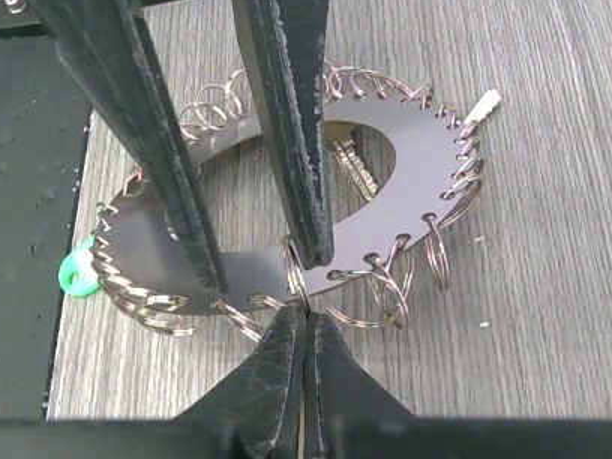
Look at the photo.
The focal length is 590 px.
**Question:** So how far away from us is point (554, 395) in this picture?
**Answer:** 20.3 cm

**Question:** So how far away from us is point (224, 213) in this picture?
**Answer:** 25.3 cm

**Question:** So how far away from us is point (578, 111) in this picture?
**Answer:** 24.8 cm

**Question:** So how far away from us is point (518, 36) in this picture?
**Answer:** 26.9 cm

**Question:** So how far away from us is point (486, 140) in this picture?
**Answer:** 24.9 cm

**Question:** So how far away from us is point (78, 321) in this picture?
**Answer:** 24.4 cm

